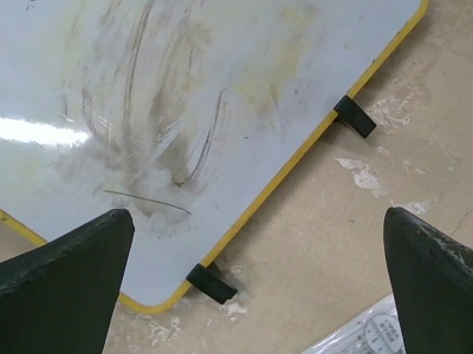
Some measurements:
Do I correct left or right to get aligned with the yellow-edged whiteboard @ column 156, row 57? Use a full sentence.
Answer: With the gripper as reference, the yellow-edged whiteboard @ column 156, row 57 sits to the left.
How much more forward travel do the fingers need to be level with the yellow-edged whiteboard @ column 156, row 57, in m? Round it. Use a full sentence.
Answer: Along where the gripper points, the separation between its tips and the yellow-edged whiteboard @ column 156, row 57 is 0.15 m.
